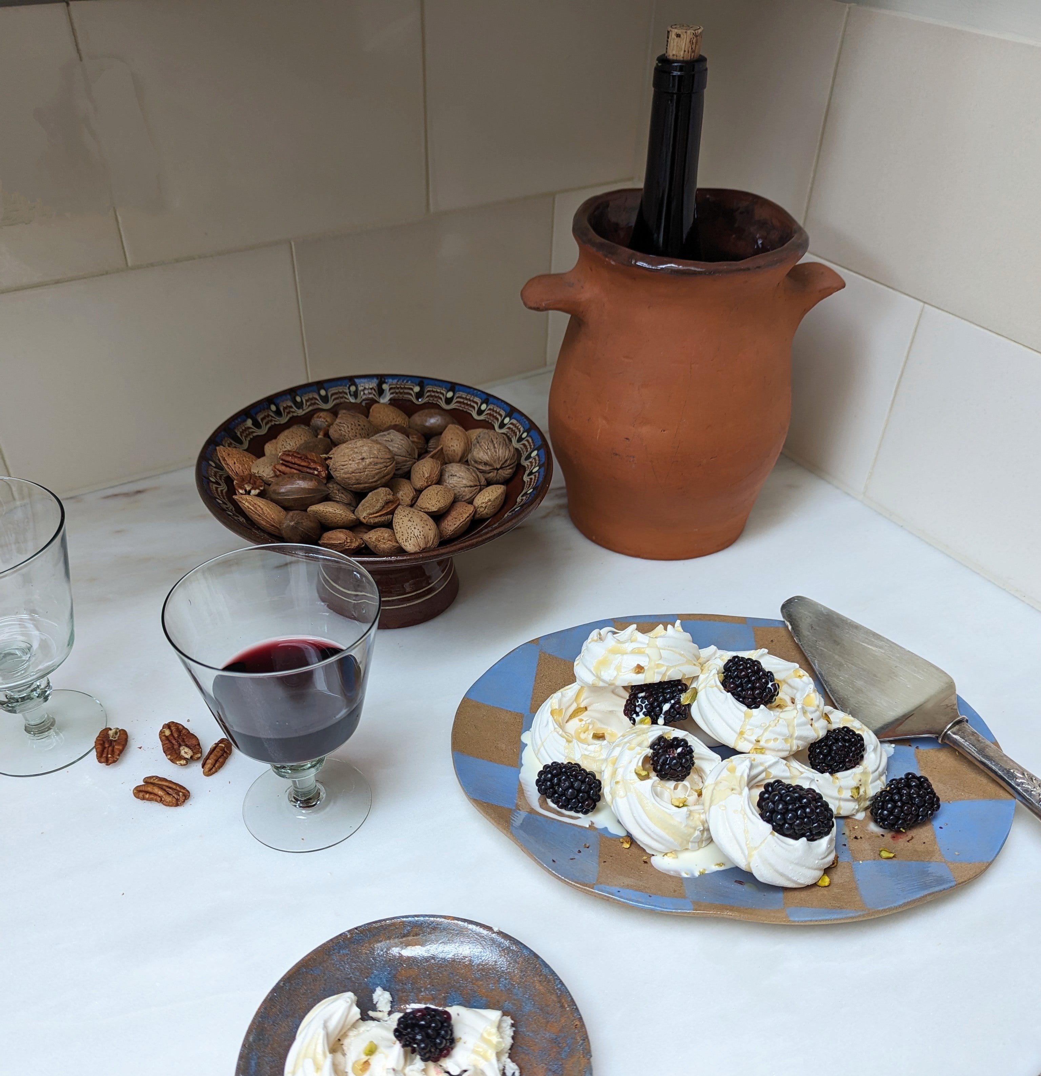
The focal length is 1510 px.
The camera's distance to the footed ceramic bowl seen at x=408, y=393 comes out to 90.3 cm.
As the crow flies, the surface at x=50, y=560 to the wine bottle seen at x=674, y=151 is 38.9 cm.
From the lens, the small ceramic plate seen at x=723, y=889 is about 69.2 cm away.
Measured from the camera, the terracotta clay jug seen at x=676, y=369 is 82.5 cm away.
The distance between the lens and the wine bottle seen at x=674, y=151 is 81.2 cm.
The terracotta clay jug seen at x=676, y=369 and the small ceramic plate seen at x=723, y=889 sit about 28.7 cm from each other.
